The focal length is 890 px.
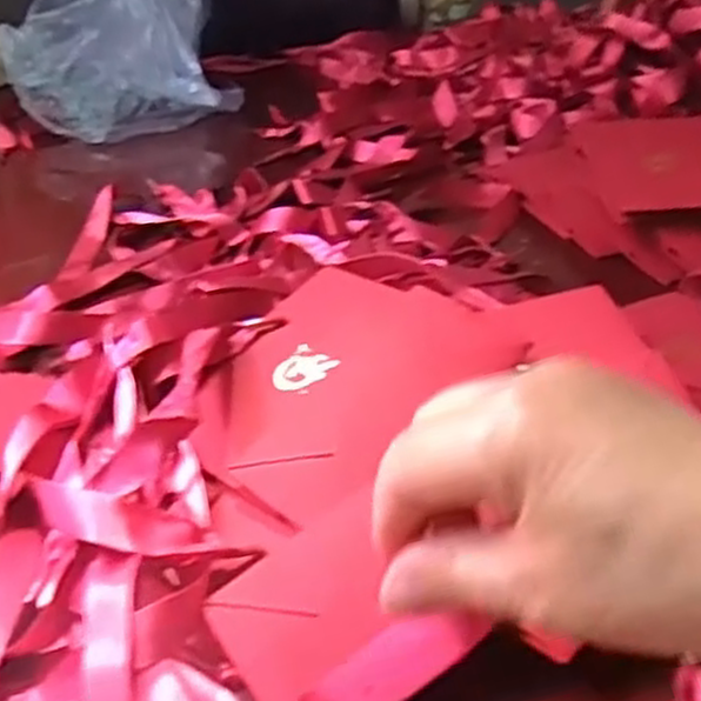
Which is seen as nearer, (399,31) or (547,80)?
(547,80)

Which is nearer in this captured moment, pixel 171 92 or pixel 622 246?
pixel 622 246

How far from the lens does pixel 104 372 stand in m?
0.454

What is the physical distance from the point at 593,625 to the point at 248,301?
0.321m

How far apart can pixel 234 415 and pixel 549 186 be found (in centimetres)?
36.2

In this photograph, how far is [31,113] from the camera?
899 millimetres

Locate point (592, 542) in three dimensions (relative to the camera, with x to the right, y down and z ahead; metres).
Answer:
(0.057, 0.045, 0.211)

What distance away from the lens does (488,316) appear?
1.451ft

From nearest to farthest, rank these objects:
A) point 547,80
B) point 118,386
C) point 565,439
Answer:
point 565,439
point 118,386
point 547,80

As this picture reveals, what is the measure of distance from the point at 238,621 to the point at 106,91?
686 millimetres

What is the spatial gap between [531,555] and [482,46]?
0.834 meters

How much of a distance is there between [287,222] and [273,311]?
0.154 meters

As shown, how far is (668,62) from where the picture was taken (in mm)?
759

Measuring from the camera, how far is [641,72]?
2.533ft

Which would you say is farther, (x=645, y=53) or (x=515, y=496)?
(x=645, y=53)

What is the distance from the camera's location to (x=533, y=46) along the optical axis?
93.9 cm

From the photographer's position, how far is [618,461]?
8.36 inches

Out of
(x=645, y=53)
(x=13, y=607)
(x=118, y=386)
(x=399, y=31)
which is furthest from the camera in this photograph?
(x=399, y=31)

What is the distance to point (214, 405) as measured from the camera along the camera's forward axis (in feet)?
1.484

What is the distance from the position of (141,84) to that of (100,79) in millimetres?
43

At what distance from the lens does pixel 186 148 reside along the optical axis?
91.8cm

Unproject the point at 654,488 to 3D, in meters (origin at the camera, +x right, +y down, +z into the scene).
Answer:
(0.070, 0.032, 0.208)

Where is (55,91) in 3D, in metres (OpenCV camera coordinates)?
(-0.311, -0.274, 0.928)
